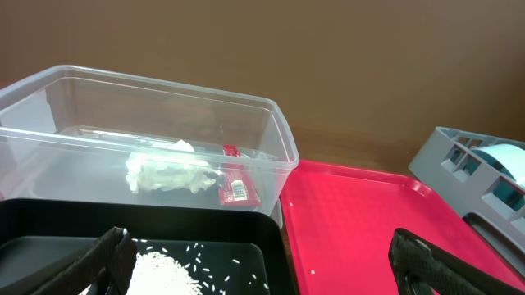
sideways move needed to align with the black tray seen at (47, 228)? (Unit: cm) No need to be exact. 21 cm to the left or so.
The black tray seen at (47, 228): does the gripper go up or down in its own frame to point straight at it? You'd move down.
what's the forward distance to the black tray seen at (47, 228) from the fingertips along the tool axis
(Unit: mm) 124 mm.
